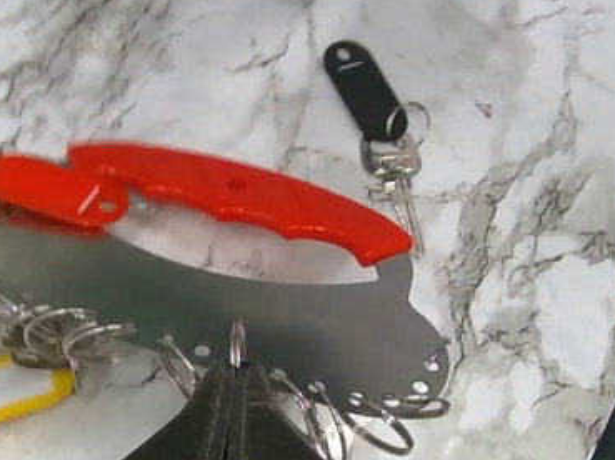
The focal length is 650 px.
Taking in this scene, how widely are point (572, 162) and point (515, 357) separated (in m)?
0.097

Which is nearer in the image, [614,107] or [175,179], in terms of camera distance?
[175,179]

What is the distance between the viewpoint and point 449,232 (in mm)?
260

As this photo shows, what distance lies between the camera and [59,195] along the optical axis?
0.187 meters

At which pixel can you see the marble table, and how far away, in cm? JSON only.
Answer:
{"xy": [595, 272], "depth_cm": 27.6}

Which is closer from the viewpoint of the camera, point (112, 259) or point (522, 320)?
point (112, 259)

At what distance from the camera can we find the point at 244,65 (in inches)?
10.21

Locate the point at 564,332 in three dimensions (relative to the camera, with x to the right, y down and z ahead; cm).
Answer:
(10.1, 4.1, 26.0)

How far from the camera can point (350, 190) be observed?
25.3 cm

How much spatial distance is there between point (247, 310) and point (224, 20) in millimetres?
147

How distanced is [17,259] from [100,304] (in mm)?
33

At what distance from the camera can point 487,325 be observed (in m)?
0.250

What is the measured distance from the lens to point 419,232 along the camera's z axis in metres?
0.253

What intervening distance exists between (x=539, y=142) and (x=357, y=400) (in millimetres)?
176

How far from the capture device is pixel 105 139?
0.753 ft

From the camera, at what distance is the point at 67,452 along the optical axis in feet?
0.611

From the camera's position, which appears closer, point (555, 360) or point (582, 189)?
point (555, 360)

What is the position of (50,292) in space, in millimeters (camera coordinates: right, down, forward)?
(-69, 17, 170)
